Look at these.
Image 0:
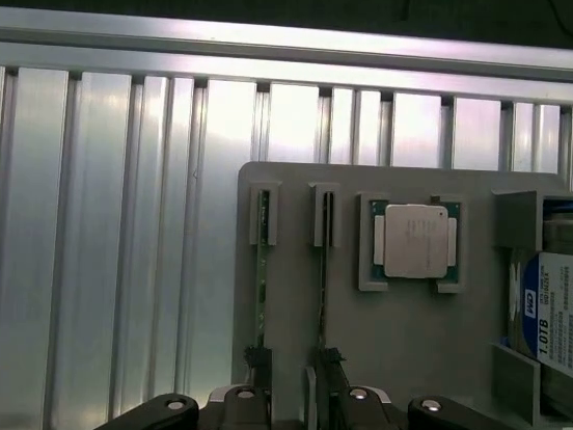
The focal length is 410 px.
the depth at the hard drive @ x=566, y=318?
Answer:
I'd estimate 20.6 cm.
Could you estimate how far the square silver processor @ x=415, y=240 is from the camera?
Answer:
Its depth is about 24.1 cm.
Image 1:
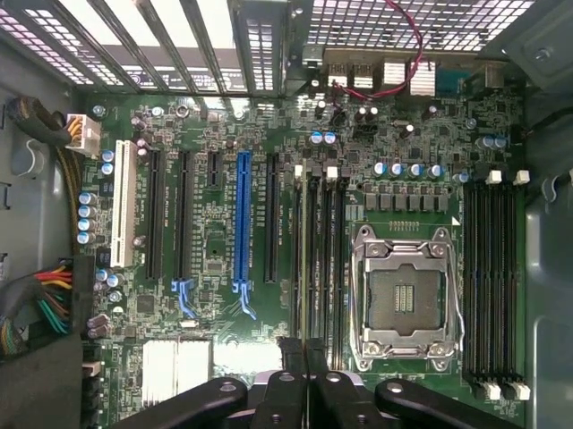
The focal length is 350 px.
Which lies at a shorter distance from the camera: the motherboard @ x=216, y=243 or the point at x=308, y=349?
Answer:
The closer one is the point at x=308, y=349.
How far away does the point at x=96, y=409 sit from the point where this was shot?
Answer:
It's 24.2 cm away.
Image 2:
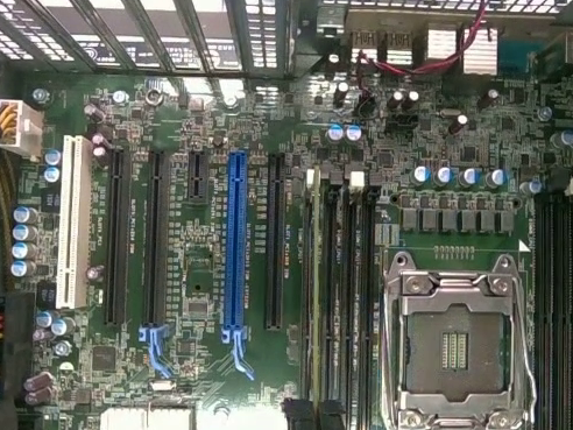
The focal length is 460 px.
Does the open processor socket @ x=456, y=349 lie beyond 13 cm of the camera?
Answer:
Yes
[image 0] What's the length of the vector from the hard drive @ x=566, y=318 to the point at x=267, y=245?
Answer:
They're about 15.9 cm apart.
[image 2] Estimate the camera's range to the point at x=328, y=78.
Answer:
The depth is 25.2 cm.
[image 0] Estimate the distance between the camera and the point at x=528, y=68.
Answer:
I'd estimate 27.1 cm.
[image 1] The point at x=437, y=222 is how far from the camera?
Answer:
It's about 25.5 cm away.
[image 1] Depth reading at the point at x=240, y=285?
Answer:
I'd estimate 24.1 cm.
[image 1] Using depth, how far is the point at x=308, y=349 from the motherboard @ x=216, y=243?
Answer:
roughly 13.9 cm
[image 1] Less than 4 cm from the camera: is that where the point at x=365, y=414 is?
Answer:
No
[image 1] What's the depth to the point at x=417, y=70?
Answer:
Approximately 23.1 cm.
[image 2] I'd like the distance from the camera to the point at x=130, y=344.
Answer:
I'd say 23.5 cm.
